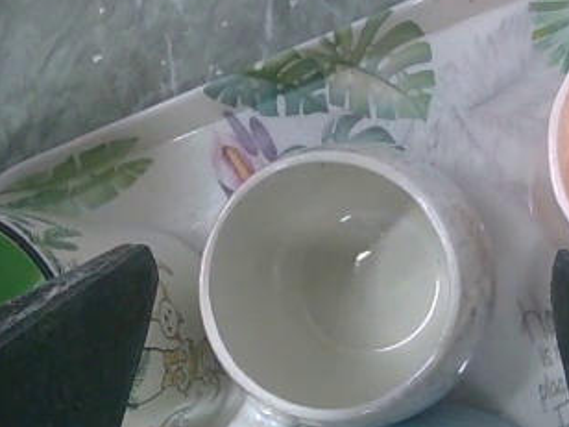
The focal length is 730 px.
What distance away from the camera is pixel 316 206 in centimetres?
28.0

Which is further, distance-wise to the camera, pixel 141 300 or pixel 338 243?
pixel 338 243

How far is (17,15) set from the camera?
0.36 m

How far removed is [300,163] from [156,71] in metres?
0.14

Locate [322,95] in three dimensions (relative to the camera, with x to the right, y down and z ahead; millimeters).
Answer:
(17, -51, 309)

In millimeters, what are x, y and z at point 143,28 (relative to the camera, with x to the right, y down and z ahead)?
(-64, -86, 342)

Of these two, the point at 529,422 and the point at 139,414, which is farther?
the point at 529,422

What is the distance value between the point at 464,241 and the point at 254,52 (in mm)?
157

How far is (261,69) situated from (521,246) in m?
0.13

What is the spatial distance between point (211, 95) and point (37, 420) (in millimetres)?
219

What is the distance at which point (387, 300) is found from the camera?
0.29 meters

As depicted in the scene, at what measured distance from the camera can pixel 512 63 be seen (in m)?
0.29

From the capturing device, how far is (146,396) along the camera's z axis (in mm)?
237

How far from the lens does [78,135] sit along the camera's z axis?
34.6cm

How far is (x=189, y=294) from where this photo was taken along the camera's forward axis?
278 millimetres

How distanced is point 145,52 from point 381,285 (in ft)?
0.51

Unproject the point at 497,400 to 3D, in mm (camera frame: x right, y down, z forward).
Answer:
(83, 72, 275)

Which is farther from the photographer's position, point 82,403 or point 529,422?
point 529,422

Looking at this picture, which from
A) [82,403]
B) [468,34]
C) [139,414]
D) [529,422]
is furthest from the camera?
[468,34]

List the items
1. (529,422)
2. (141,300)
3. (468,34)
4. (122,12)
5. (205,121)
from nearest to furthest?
(141,300) < (529,422) < (468,34) < (205,121) < (122,12)

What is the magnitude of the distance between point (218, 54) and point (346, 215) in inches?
3.84

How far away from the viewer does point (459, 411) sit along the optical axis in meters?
0.27

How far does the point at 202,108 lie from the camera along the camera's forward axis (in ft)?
1.04
